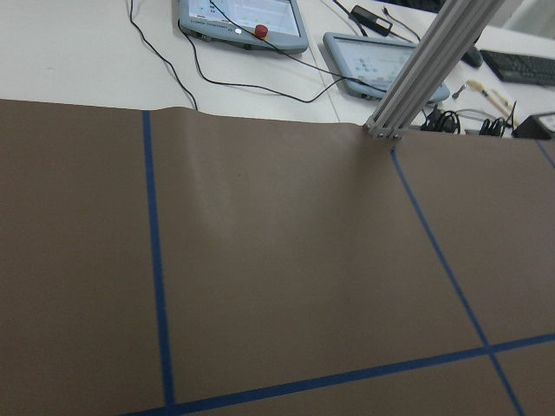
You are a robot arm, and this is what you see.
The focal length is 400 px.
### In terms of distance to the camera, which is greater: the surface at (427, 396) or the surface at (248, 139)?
The surface at (248, 139)

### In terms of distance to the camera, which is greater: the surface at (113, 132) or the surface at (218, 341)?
The surface at (113, 132)

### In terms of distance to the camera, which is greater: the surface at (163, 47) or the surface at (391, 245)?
The surface at (163, 47)

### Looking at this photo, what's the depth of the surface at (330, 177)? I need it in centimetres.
Around 61.3 cm

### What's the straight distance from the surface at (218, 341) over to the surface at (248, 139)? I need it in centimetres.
Around 30.2 cm

